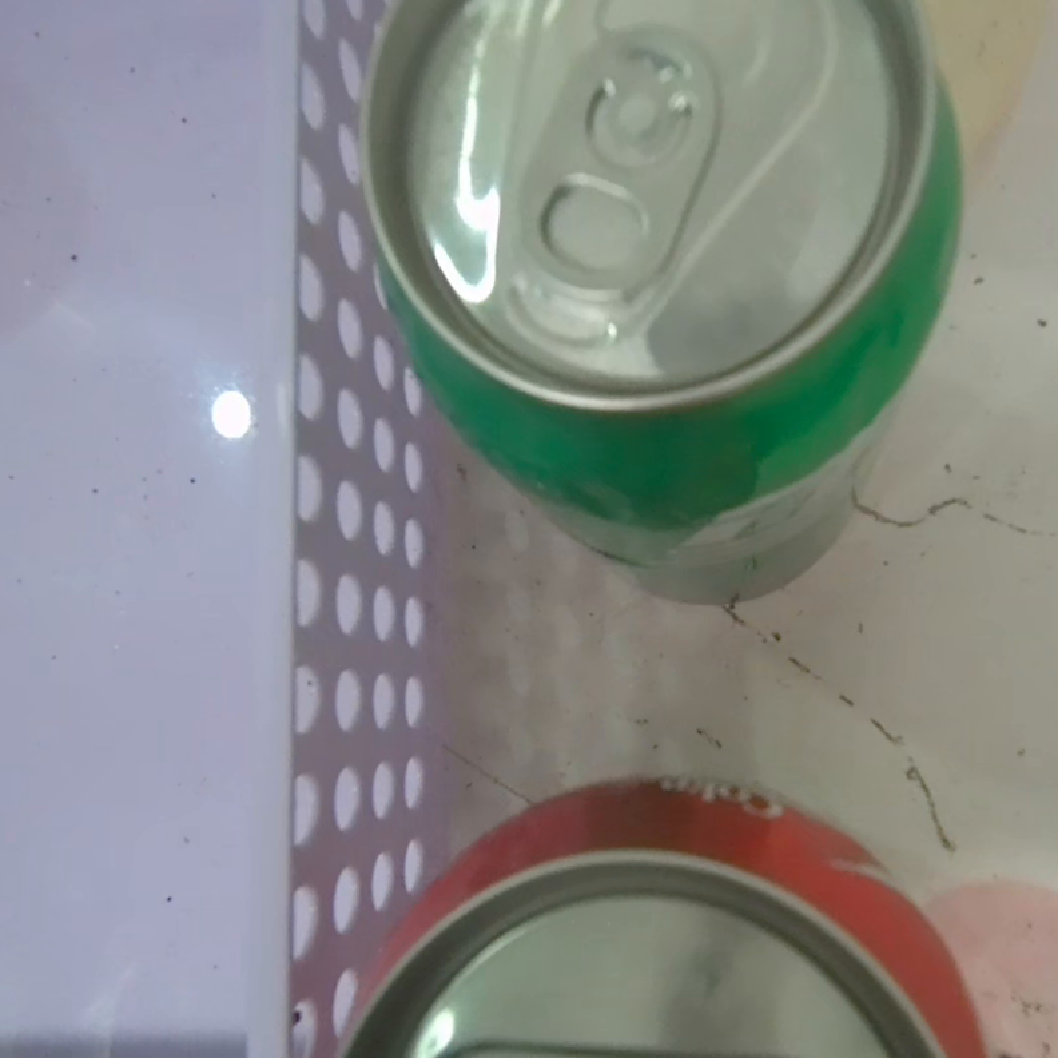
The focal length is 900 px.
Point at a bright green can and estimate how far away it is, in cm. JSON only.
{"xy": [657, 142], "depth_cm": 8.7}
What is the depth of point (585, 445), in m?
0.088
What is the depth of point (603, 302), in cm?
8.6
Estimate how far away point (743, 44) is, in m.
0.087
